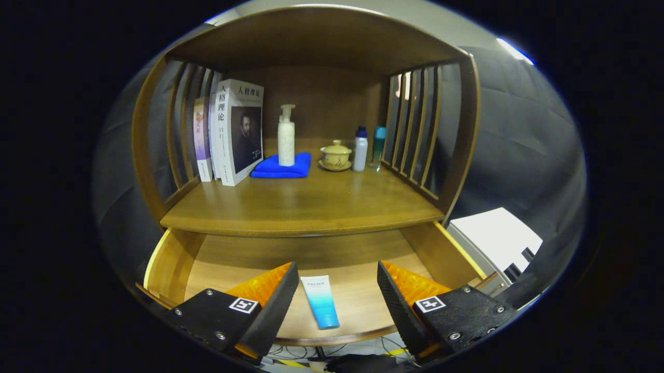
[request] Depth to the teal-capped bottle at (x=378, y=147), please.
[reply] 0.45 m
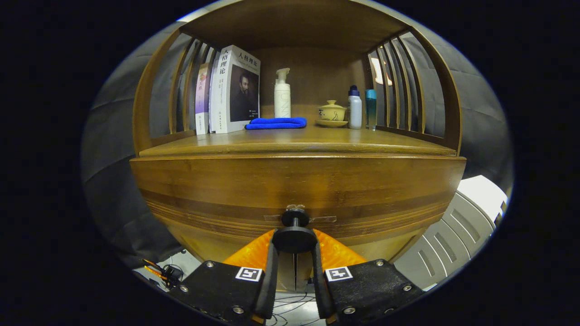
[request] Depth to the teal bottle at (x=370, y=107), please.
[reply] 0.35 m
